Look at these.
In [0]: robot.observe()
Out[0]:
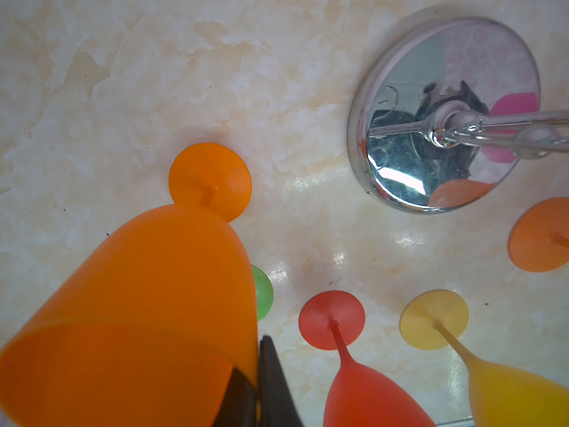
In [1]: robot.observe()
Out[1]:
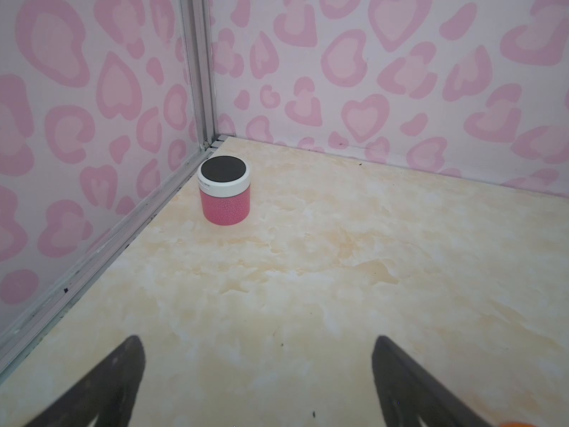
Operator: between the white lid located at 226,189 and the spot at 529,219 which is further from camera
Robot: the spot at 529,219
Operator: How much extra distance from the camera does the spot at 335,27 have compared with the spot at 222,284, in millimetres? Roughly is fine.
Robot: 136 mm
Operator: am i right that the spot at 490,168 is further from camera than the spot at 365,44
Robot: yes
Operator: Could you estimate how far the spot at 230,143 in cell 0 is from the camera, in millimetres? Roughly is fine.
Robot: 216 mm
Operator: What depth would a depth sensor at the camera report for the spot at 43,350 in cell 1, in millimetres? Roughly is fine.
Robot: 166 mm
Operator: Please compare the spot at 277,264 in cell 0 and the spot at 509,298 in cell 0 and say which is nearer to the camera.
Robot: the spot at 277,264 in cell 0
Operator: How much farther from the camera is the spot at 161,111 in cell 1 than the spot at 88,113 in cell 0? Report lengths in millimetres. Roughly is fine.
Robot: 170 mm
